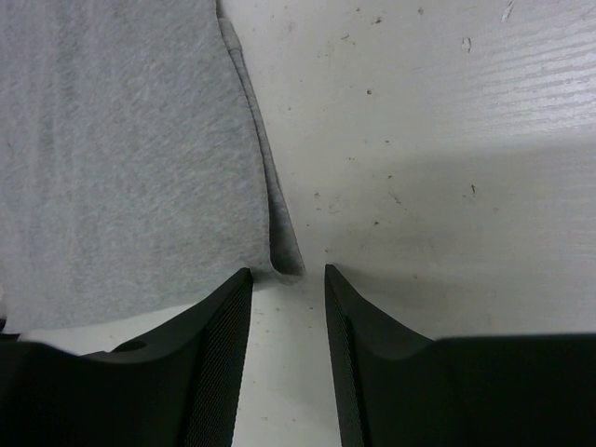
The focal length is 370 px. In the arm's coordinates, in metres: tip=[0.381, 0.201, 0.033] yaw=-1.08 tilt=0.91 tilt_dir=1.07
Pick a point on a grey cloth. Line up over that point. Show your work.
Grey cloth: pixel (142, 193)
Where the gripper would land: (303, 268)
Gap right in the image: about -0.113 m
Gap up in the image: about 0.031 m
Image right, in the arm's axes = (cos(yaw), sin(yaw)) = (cos(-1.08), sin(-1.08)) = (0.471, -0.882)
Image up, in the arm's axes = (-sin(yaw), cos(yaw)) = (0.882, 0.471)
Move = gap right * image right + gap up * image up = -0.113 * (0.471, -0.882) + 0.031 * (0.882, 0.471) = (-0.026, 0.114) m
Target = tip + move = (0.381, 0.201) + (-0.026, 0.114) = (0.355, 0.315) m
Length of the move = sqrt((-0.026)^2 + 0.114^2) = 0.117 m
Already lined up (within 0.02 m)? 0.117 >= 0.02, so no
